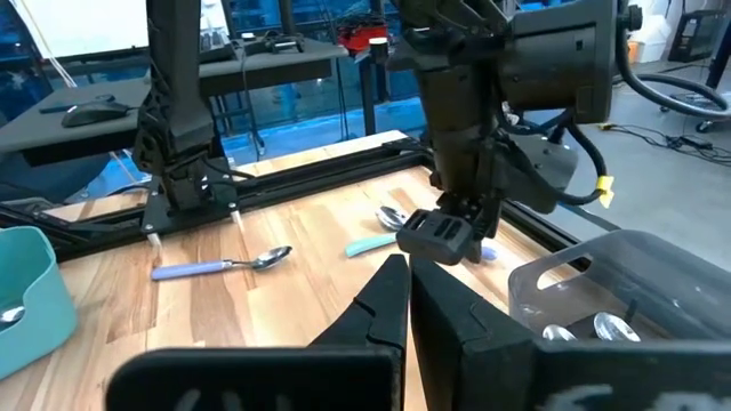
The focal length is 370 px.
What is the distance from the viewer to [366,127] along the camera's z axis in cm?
273.2

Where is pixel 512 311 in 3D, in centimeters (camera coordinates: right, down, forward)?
(10.1, 7.6, 26.7)

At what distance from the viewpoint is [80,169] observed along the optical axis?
1467 millimetres

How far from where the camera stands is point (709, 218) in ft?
6.035

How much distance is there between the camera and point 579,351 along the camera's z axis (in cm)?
3.5

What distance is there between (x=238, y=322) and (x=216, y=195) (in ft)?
0.771

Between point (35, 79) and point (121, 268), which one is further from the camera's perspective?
point (35, 79)

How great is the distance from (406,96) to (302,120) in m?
1.008

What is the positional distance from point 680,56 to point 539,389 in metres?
6.142

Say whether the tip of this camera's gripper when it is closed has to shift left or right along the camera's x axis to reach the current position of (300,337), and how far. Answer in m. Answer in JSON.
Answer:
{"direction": "left", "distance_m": 0.075}

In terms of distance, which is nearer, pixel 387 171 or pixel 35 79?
pixel 387 171

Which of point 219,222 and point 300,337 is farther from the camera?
point 219,222

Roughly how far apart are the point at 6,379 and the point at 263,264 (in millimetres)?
234

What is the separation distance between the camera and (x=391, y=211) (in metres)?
0.505

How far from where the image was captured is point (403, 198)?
0.540 m

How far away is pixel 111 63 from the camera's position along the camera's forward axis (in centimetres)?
236.8

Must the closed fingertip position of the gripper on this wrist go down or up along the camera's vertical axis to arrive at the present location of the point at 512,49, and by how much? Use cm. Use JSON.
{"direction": "up", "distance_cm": 11.8}

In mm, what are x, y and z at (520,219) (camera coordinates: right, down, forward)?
(178, 18, 446)

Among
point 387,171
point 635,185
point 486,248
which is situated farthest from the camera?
point 635,185

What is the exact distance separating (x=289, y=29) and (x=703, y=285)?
1248mm

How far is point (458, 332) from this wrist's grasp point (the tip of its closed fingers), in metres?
0.047

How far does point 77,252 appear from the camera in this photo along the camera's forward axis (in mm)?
472

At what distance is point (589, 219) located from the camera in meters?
1.908

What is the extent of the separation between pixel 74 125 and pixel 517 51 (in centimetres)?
90.6

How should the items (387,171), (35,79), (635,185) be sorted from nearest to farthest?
(387,171) → (635,185) → (35,79)

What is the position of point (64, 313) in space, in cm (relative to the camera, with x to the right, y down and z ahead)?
(-27.7, 9.7, 33.0)

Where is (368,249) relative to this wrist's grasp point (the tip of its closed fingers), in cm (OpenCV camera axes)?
(-1.5, 3.4, 33.1)
